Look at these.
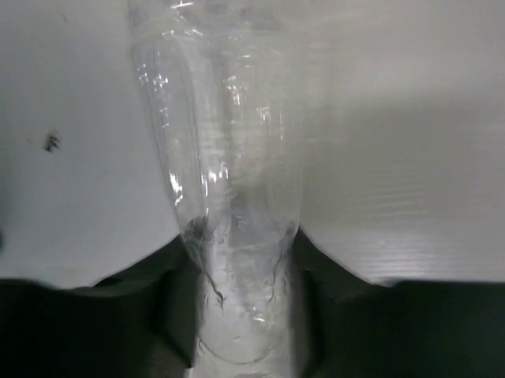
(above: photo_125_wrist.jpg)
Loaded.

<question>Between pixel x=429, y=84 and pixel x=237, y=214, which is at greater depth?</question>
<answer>Comparing pixel x=429, y=84 with pixel x=237, y=214, the object at greater depth is pixel x=237, y=214.</answer>
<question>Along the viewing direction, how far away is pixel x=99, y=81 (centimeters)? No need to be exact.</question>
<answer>The distance from the camera to pixel x=99, y=81 comes out to 16 centimetres.</answer>
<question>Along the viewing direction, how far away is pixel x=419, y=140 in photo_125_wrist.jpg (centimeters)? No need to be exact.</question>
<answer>Pixel x=419, y=140 in photo_125_wrist.jpg lies at roughly 14 centimetres from the camera.</answer>
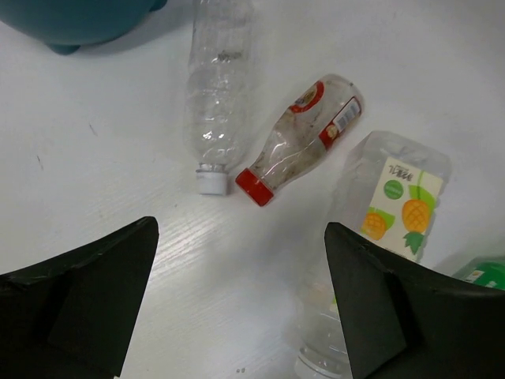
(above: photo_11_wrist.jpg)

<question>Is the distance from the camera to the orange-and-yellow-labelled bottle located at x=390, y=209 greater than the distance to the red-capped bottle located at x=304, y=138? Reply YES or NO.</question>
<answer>NO</answer>
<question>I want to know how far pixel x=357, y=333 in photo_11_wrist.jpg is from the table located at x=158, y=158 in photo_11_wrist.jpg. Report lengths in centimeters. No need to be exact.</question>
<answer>Pixel x=357, y=333 in photo_11_wrist.jpg and the table located at x=158, y=158 in photo_11_wrist.jpg sit about 28 centimetres from each other.</answer>
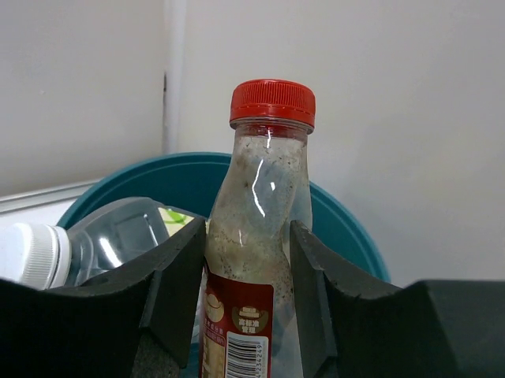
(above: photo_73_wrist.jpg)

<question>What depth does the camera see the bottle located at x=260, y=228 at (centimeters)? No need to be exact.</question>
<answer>Seen from the camera, the bottle located at x=260, y=228 lies at a depth of 13 centimetres.</answer>
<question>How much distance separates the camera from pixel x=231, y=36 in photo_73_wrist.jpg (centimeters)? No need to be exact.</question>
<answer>Relative to the camera, pixel x=231, y=36 in photo_73_wrist.jpg sits at a depth of 46 centimetres.</answer>
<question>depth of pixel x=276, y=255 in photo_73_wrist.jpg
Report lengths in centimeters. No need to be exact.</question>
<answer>Pixel x=276, y=255 in photo_73_wrist.jpg sits 13 centimetres from the camera.</answer>
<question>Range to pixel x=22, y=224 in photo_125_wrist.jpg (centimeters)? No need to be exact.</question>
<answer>The picture puts pixel x=22, y=224 in photo_125_wrist.jpg at a depth of 20 centimetres.</answer>
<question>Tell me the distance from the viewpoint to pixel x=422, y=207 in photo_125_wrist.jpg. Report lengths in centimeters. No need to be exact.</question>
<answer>From where the picture was taken, pixel x=422, y=207 in photo_125_wrist.jpg is about 14 centimetres away.</answer>
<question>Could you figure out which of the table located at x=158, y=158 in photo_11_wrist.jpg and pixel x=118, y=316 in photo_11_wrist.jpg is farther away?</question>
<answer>Between the table located at x=158, y=158 in photo_11_wrist.jpg and pixel x=118, y=316 in photo_11_wrist.jpg, the more distant from the lens is the table located at x=158, y=158 in photo_11_wrist.jpg.</answer>
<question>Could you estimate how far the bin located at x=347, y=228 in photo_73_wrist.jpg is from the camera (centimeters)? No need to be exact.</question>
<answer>The bin located at x=347, y=228 in photo_73_wrist.jpg appears at a camera distance of 29 centimetres.</answer>
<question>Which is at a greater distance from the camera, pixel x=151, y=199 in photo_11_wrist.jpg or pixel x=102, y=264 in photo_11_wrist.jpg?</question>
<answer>For pixel x=151, y=199 in photo_11_wrist.jpg versus pixel x=102, y=264 in photo_11_wrist.jpg, the deeper object is pixel x=151, y=199 in photo_11_wrist.jpg.</answer>
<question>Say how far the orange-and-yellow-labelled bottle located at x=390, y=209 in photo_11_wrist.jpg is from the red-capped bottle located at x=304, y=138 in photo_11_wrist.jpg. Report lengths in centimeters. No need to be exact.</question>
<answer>As the crow flies, the orange-and-yellow-labelled bottle located at x=390, y=209 in photo_11_wrist.jpg to the red-capped bottle located at x=304, y=138 in photo_11_wrist.jpg is 10 centimetres.</answer>
